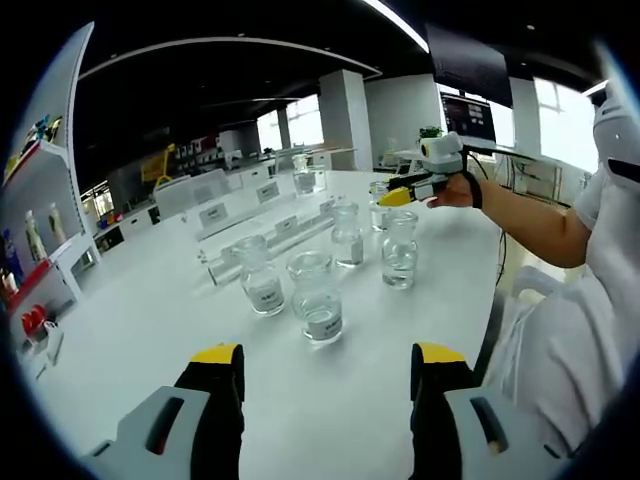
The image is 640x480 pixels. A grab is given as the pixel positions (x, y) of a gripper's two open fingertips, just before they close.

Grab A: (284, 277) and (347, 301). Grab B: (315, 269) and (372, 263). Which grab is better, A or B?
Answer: A

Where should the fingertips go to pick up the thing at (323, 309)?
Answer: [[283, 291], [347, 285]]

